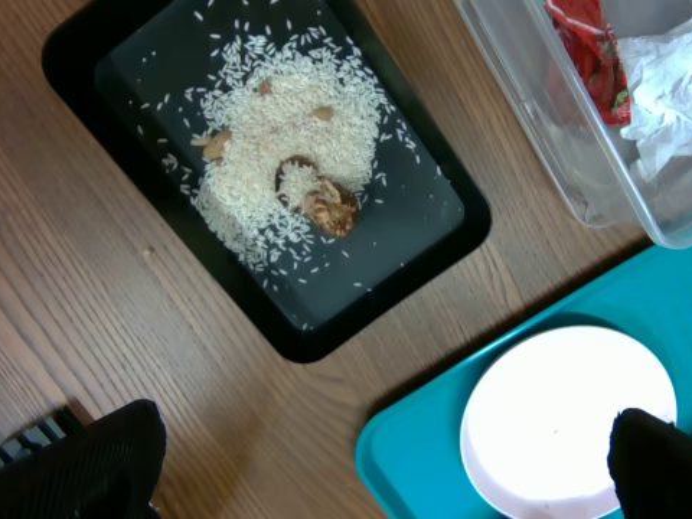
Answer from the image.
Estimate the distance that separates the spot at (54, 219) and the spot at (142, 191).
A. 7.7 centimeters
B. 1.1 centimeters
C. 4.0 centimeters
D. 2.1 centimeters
A
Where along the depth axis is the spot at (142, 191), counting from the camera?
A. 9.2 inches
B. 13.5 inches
B
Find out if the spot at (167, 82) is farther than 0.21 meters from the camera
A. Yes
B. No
A
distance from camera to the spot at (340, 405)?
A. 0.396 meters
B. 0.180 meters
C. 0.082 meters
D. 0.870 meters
A
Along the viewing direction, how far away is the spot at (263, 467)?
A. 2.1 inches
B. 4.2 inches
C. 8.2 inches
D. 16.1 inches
D
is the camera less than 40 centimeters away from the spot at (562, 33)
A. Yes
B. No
A
